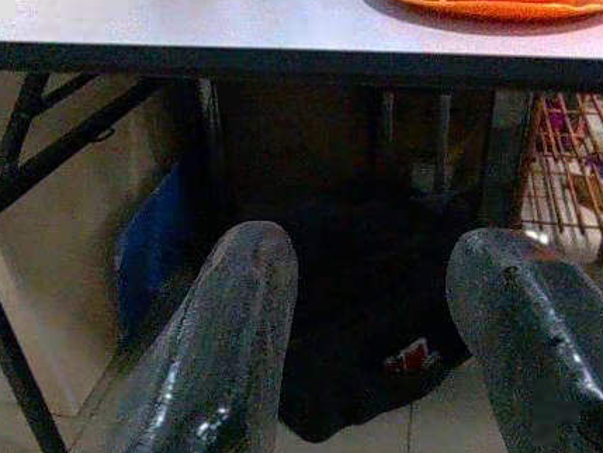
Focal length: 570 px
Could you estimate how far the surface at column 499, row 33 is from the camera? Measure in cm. 40.4 centimeters
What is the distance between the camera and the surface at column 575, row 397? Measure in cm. 6.1 centimeters
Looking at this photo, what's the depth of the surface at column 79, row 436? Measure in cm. 96.1 centimeters
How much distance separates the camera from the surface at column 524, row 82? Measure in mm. 365 millimeters
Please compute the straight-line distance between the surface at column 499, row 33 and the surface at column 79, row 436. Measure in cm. 89.4 centimeters
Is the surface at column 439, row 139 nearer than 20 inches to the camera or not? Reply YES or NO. NO
